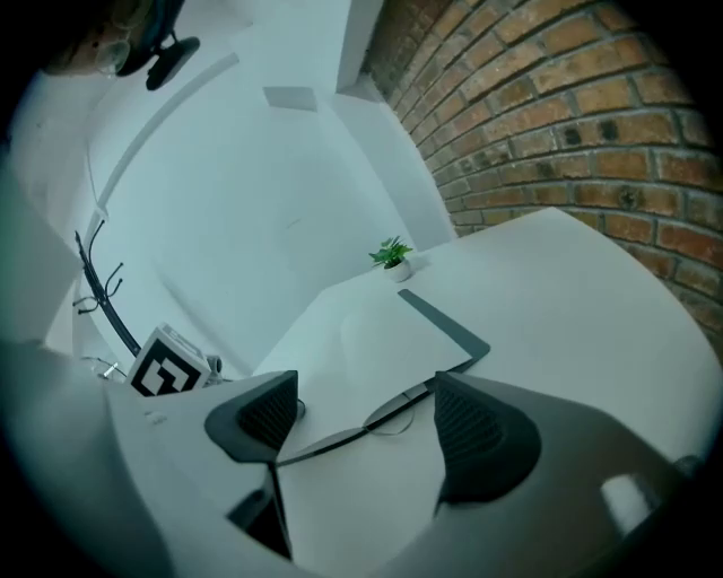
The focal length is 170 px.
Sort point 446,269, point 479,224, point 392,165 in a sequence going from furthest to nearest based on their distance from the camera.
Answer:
point 392,165, point 479,224, point 446,269

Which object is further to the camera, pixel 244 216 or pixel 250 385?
pixel 244 216

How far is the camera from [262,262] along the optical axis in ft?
2.40

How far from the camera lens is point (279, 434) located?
0.06 meters

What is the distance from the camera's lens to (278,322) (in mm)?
824

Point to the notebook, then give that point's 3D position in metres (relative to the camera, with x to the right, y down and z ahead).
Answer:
(384, 338), at (0.041, 0.081, 0.258)

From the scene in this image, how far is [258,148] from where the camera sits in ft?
1.90

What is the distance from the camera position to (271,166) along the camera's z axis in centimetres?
61.9

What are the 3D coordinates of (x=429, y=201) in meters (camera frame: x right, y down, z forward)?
(0.292, -0.351, 0.626)

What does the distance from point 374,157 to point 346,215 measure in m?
0.27

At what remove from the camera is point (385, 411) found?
0.490ft

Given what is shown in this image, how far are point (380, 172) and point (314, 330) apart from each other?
602 mm

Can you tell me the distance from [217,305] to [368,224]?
2.904ft

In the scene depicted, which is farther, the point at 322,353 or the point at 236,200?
the point at 236,200

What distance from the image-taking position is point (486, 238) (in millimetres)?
314

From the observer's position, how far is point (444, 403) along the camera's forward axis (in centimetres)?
6.7

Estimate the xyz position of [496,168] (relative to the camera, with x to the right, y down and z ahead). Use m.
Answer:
(0.370, -0.317, 0.326)

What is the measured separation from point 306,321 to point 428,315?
1.308 feet
